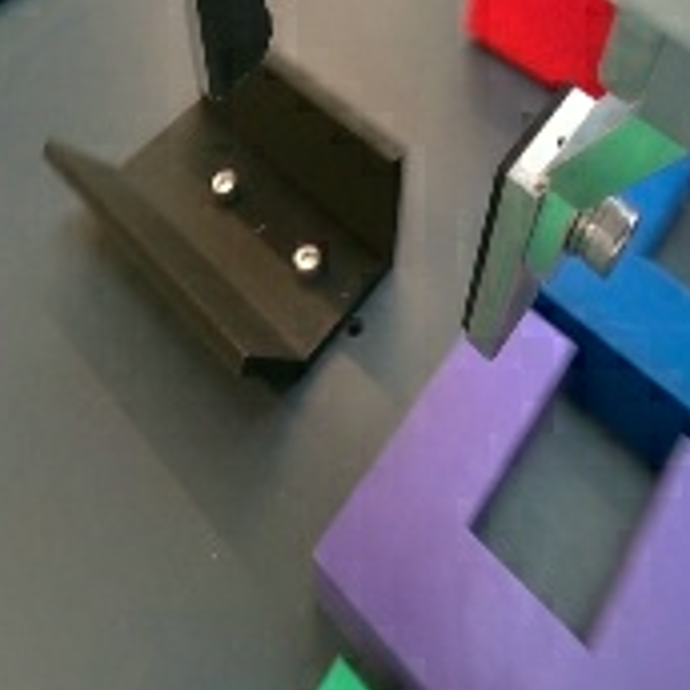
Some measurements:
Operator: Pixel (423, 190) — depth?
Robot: The distance between the camera and pixel (423, 190) comes out to 28.8 cm.
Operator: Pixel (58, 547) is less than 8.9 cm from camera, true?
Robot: No
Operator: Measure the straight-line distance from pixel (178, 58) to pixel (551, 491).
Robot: Between pixel (178, 58) and pixel (551, 491), the distance is 24.9 cm.
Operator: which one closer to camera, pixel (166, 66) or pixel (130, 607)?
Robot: Of pixel (166, 66) and pixel (130, 607), nearest the camera position is pixel (130, 607).
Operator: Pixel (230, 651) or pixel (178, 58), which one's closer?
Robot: Of pixel (178, 58) and pixel (230, 651), the one in front from the camera's view is pixel (230, 651).
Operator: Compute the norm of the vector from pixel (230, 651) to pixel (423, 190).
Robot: The distance of pixel (230, 651) from pixel (423, 190) is about 17.0 cm.
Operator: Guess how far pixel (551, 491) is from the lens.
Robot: Along the camera's viewing axis, pixel (551, 491) is 22.5 cm out.
